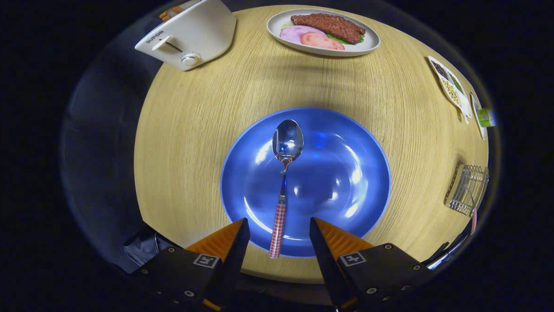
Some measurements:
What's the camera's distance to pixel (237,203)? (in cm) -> I'd estimate 20.3 centimeters.
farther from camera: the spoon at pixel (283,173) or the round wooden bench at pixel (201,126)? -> The round wooden bench is farther.
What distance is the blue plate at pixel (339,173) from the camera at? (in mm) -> The blue plate at pixel (339,173) sits about 178 millimeters away.
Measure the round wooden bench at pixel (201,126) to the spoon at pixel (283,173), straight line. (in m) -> approx 0.167 meters
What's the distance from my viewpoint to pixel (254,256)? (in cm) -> 21.6 centimeters, roughly.
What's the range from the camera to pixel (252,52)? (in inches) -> Roughly 8.3 inches.
